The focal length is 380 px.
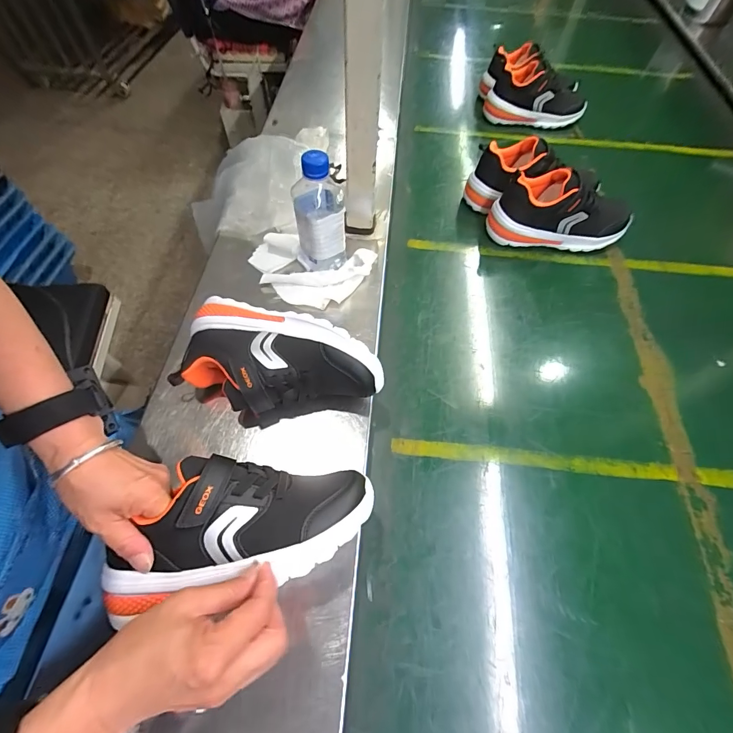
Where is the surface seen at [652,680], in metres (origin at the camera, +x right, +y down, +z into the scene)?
(0.265, 0.291, 0.351)

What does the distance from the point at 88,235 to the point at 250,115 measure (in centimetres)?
81.5

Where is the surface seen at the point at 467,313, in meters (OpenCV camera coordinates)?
(0.149, -0.078, 0.559)

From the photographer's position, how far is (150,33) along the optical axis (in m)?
1.980

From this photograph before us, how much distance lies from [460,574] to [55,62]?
2.865 m

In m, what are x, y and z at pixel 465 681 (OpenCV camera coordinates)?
(0.092, 0.291, 0.350)

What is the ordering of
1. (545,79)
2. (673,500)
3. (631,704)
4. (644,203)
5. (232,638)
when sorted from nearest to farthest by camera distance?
(232,638) → (631,704) → (673,500) → (545,79) → (644,203)

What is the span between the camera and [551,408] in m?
0.485

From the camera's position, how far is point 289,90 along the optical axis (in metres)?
0.801

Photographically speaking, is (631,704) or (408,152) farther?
(408,152)

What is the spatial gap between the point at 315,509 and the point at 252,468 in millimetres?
73

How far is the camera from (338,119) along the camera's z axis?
0.731 metres

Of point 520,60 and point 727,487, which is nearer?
point 727,487

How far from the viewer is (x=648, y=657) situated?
35.8cm

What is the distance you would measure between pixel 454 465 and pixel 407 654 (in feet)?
0.627

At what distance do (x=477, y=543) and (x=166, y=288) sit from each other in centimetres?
140.1

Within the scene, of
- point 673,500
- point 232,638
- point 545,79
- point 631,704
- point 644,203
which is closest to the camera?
point 232,638

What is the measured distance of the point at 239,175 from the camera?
0.632m

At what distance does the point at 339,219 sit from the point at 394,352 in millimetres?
190

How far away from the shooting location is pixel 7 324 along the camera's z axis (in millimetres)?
281

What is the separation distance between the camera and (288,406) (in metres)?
0.443

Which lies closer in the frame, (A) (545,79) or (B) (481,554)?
(B) (481,554)

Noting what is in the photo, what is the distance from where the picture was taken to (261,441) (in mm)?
438
